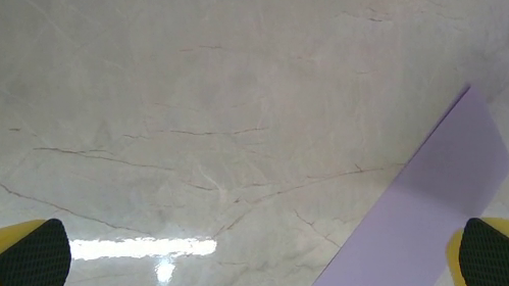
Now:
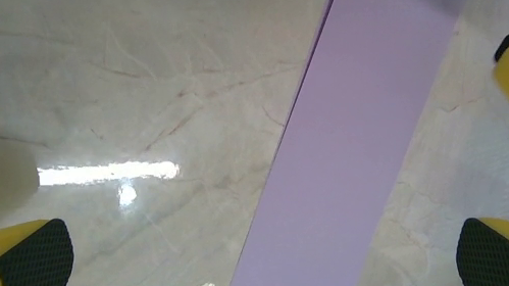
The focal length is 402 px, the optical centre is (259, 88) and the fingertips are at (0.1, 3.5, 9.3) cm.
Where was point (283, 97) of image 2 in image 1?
[310, 202]
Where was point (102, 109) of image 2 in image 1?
[186, 211]
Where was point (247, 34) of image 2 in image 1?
[284, 158]
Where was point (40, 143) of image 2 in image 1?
[147, 232]
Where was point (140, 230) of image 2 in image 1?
out of view
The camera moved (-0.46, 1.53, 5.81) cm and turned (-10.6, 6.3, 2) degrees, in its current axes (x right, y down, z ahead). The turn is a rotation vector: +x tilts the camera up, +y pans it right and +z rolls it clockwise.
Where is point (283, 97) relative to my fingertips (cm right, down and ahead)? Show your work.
In image 1: (310, 202)
Lens distortion: small
With the camera's turn undone = (310, 202) rotated by (10.6, -6.3, -2) degrees = (267, 123)
Parallax in y = 123 - 97 = 26 px
Pixels from centre = 123 - 88 = 35 px
Depth = (focal length × move down - pixels from centre × move ahead) / parallax = (402 × 1.53 - 35 × 5.81) / 26 = (615.06 - 203.35) / 26 = 411.71 / 26 = 15.8 cm
Right of the camera = (x - centre x) × depth / focal length = (283 - 259) × 15.8 / 402 = 0.9 cm
Down from the camera = (y - centre y) × depth / focal length = (97 - 88) × 15.8 / 402 = 0.4 cm
From the fingertips = (right, down, depth) - fingertips = (0.9, 0.4, 15.8) - (0.1, 3.5, 9.3) = (0.8, -3.1, 6.5) cm
Would closing now pinch that exact spot? no
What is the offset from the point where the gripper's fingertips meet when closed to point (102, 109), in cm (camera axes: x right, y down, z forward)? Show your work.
In image 1: (186, 211)
Lens distortion: small
With the camera's turn undone = (186, 211) rotated by (10.6, -6.3, -2) degrees = (146, 138)
Parallax in x = 146 - 102 = 44 px
Pixels from centre = 146 - 259 = -113 px
Depth = (focal length × move right - pixels from centre × move ahead) / parallax = (402 × (-0.46) - (-113) × 5.81) / 44 = (-184.92 - (-656.53)) / 44 = 471.61 / 44 = 10.7 cm
Right of the camera = (x - centre x) × depth / focal length = (102 - 259) × 10.7 / 402 = -4.2 cm
Down from the camera = (y - centre y) × depth / focal length = (109 - 88) × 10.7 / 402 = 0.6 cm
From the fingertips = (right, down, depth) - fingertips = (-4.2, 0.6, 10.7) - (0.1, 3.5, 9.3) = (-4.3, -2.9, 1.4) cm
Would closing now pinch that exact spot? no
